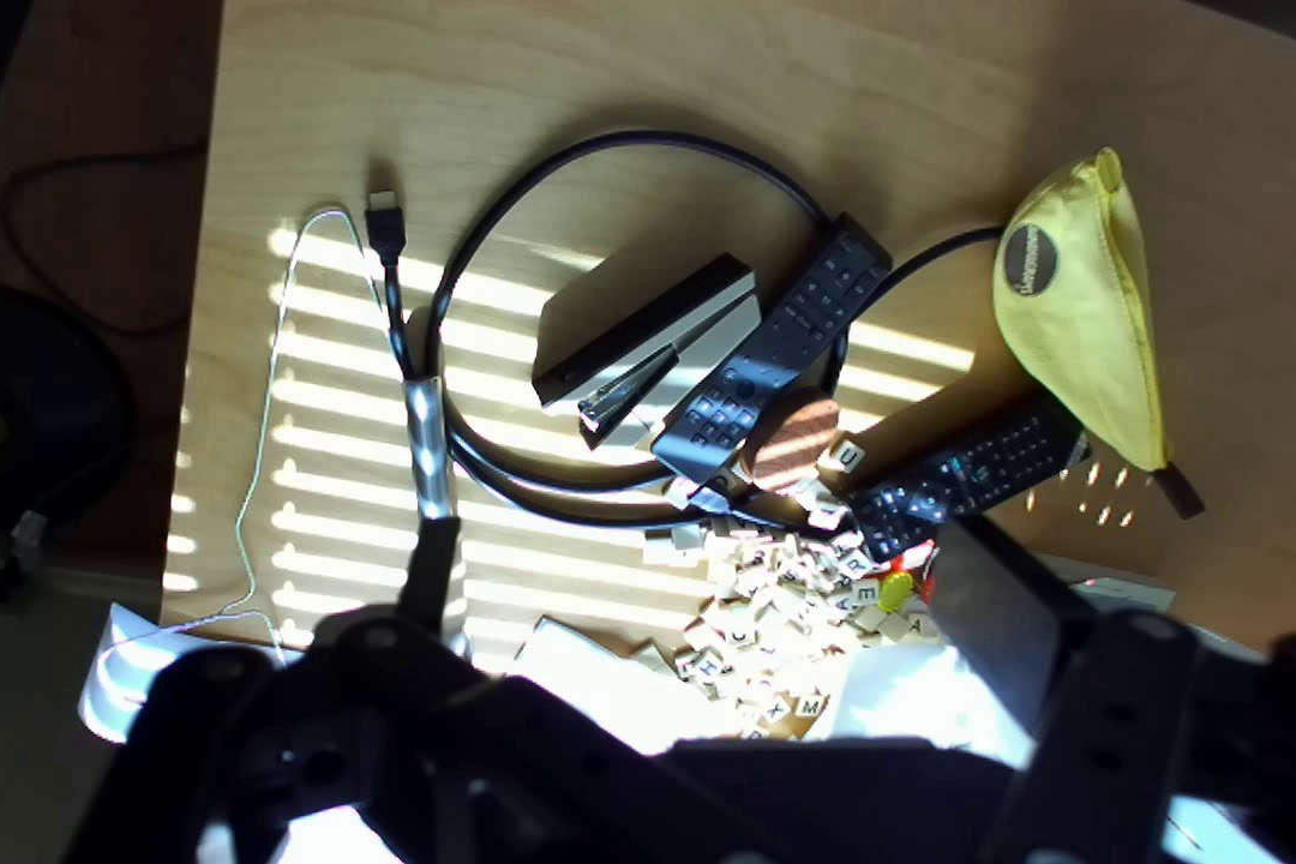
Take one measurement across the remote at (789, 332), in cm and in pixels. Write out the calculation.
Real size ≈ 17.6 cm
Endpoints: (672, 469), (870, 239)
Size in the image = √((870 - 672)² + (469 - 239)²) = 303 px
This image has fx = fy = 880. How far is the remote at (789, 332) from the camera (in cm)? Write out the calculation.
Depth = focal length × real size / size in the image = 880 × 17.6 / 303 = 51.1 cm
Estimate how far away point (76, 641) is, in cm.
115.4
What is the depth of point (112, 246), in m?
1.168
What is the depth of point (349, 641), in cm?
11.2
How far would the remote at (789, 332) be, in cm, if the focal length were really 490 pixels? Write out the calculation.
Depth = focal length × real size / size in the image = 490 × 17.6 / 303 = 28.5 cm
